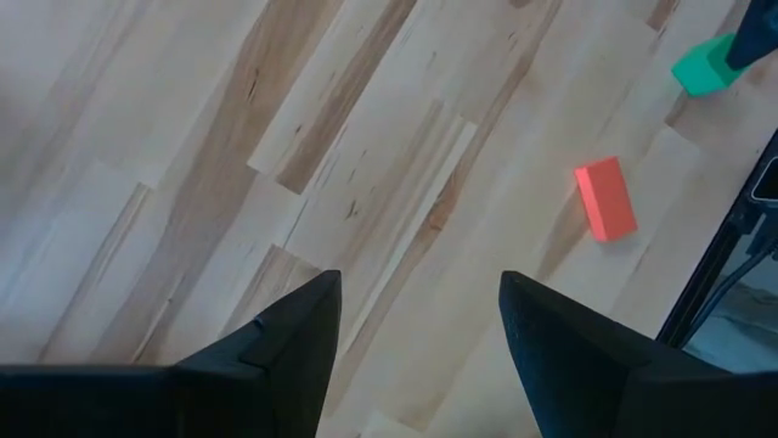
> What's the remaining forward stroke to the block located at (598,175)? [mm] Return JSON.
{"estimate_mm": 202}
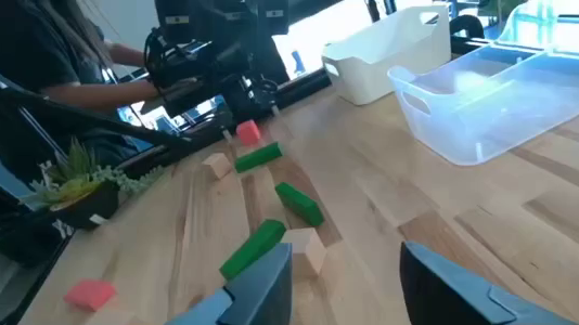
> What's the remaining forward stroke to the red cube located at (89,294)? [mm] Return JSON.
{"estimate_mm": 239}
